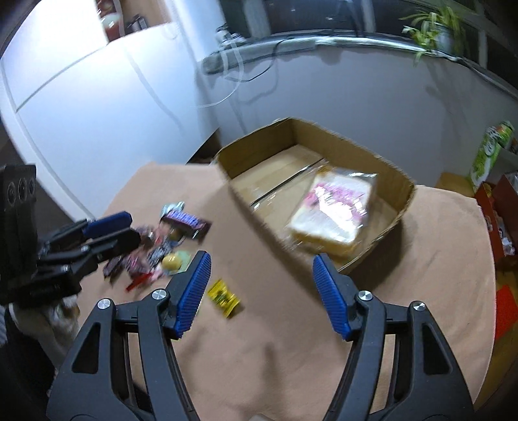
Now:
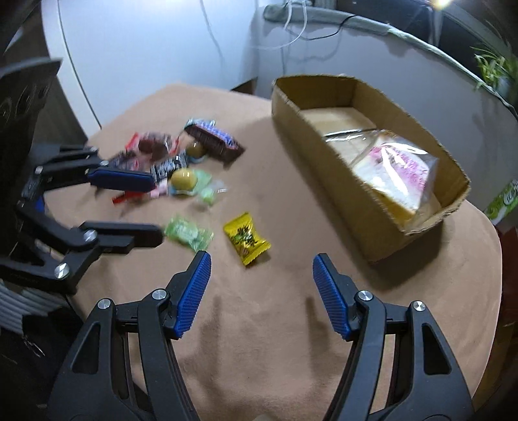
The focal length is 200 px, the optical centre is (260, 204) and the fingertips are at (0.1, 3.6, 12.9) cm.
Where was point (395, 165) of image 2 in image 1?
[330, 202]
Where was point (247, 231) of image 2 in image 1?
[222, 292]
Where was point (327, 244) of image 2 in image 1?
[287, 288]
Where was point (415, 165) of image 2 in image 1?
[351, 194]
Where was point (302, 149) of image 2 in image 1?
[248, 215]
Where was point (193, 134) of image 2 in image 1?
[169, 222]
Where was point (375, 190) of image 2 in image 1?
[309, 237]
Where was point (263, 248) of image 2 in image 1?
[235, 304]
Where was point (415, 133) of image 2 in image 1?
[352, 155]
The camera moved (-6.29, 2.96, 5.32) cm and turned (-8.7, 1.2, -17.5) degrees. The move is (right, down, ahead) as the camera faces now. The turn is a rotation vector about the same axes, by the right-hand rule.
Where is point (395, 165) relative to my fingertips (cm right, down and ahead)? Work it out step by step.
In image 1: (330, 202)
Lens distortion: too large to triangulate
Estimated depth ≈ 17.4 cm
Right of the camera ≈ 14.2 cm
Down from the camera ≈ -4.0 cm
From the fingertips = (right, down, depth) − fingertips = (14.2, -4.0, 17.4) − (0.1, 3.6, 12.9) = (14.1, -7.6, 4.5) cm
Between the fingers? no
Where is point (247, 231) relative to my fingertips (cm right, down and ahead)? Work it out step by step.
In image 1: (222, 292)
Lens distortion: too large to triangulate
Estimated depth ≈ 17.7 cm
Right of the camera = (x − centre x) × depth / focal length = (247 − 260) × 17.7 / 200 = -1.2 cm
Down from the camera = (y − centre y) × depth / focal length = (231 − 204) × 17.7 / 200 = 2.4 cm
From the fingertips = (right, down, depth) − fingertips = (-1.2, 2.4, 17.7) − (0.1, 3.6, 12.9) = (-1.3, -1.2, 4.8) cm
Between the fingers? no
